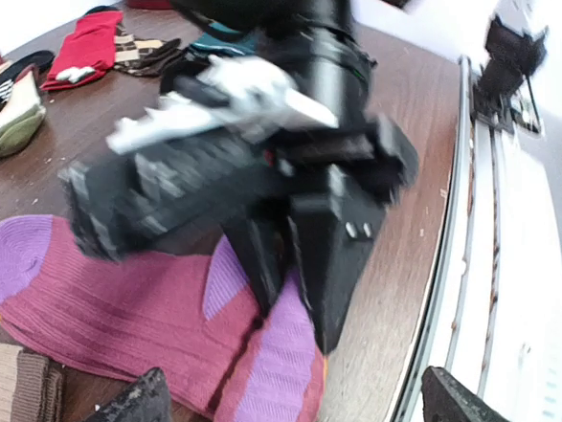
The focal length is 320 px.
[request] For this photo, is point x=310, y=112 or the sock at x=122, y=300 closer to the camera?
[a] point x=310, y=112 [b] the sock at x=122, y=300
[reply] [a] point x=310, y=112
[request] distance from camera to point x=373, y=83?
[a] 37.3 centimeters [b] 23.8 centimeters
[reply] [a] 37.3 centimeters
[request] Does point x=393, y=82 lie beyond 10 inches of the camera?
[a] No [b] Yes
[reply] [b] Yes
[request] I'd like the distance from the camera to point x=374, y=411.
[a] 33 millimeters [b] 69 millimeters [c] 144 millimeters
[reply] [c] 144 millimeters
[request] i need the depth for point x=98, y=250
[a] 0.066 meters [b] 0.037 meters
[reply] [a] 0.066 meters
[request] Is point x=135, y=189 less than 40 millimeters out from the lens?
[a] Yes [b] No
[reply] [b] No
